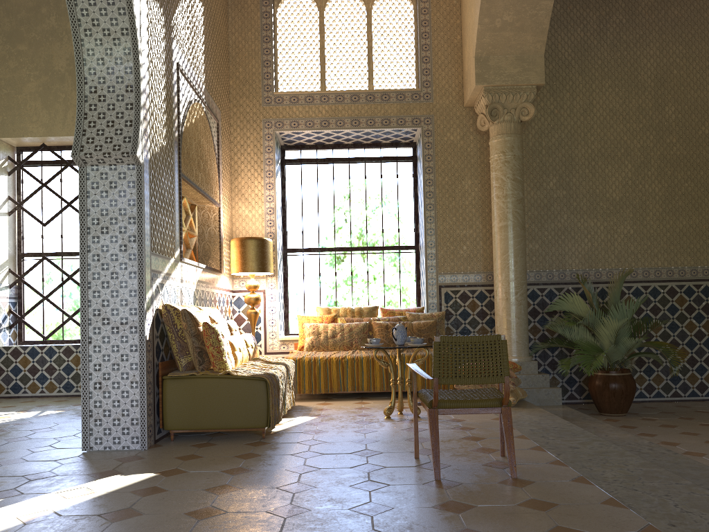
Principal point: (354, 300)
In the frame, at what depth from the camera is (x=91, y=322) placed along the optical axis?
21.8 ft

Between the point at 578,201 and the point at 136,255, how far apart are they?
333 inches

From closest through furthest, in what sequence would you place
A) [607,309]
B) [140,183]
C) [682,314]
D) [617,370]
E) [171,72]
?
[140,183] → [171,72] → [617,370] → [607,309] → [682,314]

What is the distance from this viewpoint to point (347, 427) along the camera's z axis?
25.3 feet

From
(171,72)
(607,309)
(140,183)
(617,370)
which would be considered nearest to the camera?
(140,183)

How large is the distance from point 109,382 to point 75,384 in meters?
5.69

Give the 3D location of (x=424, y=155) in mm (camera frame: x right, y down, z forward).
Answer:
(1330, -2766, 11722)

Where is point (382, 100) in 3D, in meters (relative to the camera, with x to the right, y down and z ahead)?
(0.54, -3.82, 11.76)

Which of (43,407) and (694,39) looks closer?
(43,407)

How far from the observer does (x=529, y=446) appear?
6335mm

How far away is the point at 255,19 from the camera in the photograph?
1180 cm

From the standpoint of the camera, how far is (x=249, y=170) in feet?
38.4

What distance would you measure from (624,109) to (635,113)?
0.80ft

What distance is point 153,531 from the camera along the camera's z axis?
13.3 feet

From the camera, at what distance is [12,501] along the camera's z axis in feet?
15.8

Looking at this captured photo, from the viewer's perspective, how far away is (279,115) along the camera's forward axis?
11746mm

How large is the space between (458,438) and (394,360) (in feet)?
11.5

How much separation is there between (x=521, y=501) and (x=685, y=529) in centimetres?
108

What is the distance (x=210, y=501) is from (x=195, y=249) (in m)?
6.01

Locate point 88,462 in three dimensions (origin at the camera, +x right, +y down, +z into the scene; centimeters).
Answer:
(-265, 161, 610)

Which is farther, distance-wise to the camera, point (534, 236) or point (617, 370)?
point (534, 236)

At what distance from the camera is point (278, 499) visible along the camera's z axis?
4712 mm

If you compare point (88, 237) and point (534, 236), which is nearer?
point (88, 237)
